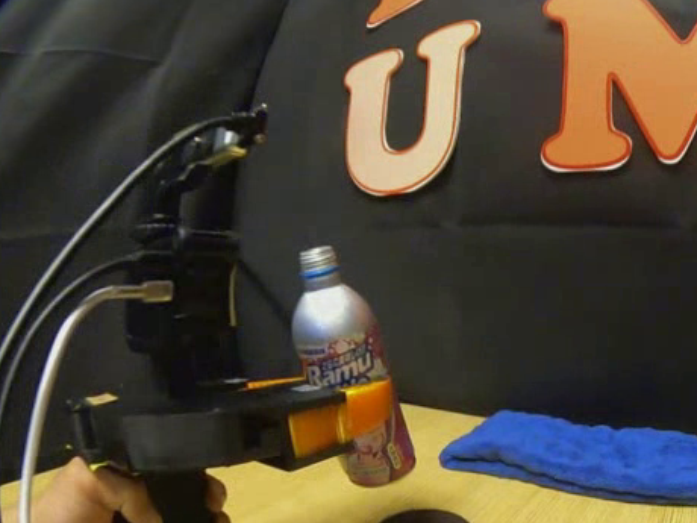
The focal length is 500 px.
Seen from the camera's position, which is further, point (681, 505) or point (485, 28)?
point (485, 28)

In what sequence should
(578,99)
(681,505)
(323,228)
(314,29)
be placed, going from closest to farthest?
(681,505)
(578,99)
(323,228)
(314,29)

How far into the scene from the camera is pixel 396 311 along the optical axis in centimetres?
78.0

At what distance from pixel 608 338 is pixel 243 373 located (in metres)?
0.873

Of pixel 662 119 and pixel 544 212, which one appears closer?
pixel 662 119

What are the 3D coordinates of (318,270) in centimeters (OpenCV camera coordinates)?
(-1.9, 0.6, 30.3)

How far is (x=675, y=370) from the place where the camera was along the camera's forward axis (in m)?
0.457

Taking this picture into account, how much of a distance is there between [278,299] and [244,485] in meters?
0.542

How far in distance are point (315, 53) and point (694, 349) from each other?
99.2 centimetres

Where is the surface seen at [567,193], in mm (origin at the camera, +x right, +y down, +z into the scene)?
(265, -103, 557)

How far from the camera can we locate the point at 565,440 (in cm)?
48.5

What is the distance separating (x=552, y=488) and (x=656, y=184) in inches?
16.28

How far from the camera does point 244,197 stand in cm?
113.9

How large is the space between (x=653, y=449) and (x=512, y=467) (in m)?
0.167

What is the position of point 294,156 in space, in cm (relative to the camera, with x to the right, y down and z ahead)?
(-13.1, -24.5, 101.3)

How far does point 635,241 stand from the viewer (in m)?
0.490

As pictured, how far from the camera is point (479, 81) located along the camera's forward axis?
2.196ft

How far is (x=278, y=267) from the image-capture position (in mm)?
1037

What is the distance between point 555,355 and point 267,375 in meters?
0.690

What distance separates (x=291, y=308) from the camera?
99.4 centimetres

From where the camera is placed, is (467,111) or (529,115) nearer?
(529,115)

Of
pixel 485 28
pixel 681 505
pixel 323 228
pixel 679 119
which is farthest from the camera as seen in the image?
pixel 323 228

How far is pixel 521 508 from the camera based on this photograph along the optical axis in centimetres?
39.3
